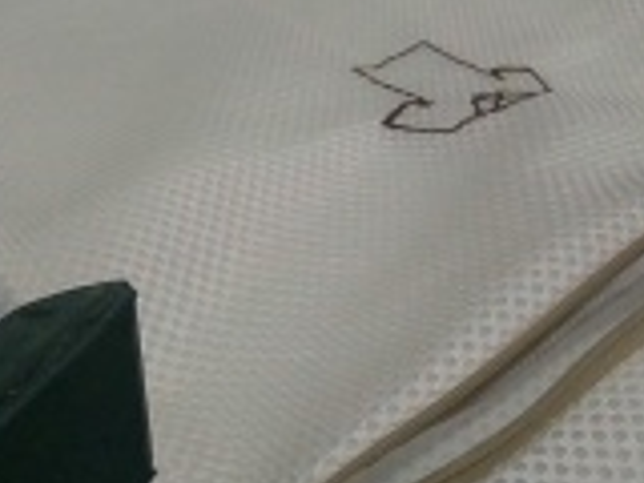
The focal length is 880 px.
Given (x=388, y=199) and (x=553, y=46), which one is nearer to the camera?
(x=388, y=199)

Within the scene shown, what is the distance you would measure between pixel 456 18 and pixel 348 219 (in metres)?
0.133

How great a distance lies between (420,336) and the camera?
0.618 ft

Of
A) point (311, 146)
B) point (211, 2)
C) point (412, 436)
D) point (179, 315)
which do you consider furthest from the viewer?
point (211, 2)

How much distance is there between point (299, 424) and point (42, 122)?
156 mm

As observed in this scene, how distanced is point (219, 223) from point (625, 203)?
10.5 centimetres

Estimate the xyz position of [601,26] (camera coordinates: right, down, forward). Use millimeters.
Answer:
(103, -79, 314)

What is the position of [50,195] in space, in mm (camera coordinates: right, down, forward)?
(-74, -12, 254)

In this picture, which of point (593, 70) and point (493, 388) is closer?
point (493, 388)

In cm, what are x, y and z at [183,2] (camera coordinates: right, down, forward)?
(-5.3, -9.4, 35.9)

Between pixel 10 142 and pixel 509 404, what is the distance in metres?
0.182

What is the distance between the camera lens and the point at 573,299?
18.2cm

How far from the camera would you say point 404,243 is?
224 mm

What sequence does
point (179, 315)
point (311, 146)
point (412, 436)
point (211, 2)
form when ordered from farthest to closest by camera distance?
point (211, 2)
point (311, 146)
point (179, 315)
point (412, 436)

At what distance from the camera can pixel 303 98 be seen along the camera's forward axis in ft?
0.954

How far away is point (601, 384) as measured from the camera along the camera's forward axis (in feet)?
0.565

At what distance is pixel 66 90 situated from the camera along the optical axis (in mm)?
306

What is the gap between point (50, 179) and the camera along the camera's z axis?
0.262m

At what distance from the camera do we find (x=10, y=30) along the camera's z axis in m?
0.345

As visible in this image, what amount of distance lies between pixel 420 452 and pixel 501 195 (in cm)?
8.3

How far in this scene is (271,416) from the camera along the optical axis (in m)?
0.184

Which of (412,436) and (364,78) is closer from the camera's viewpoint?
(412,436)
